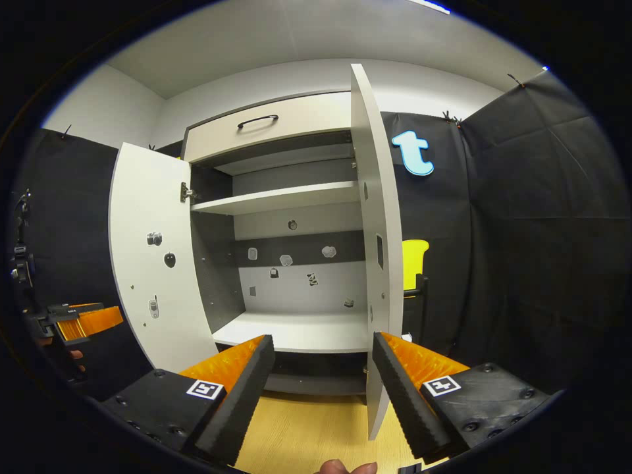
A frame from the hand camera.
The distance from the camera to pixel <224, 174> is 72.8 cm.
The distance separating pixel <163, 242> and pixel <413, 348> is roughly 54.2 cm.
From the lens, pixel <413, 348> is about 10.2 cm away.
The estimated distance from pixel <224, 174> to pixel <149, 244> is 46.0 cm.
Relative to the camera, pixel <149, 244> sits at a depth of 37.2 cm.
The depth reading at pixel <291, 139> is 49.1 cm.
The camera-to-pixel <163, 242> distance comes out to 42.1 cm.
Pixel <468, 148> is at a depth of 85.1 cm.
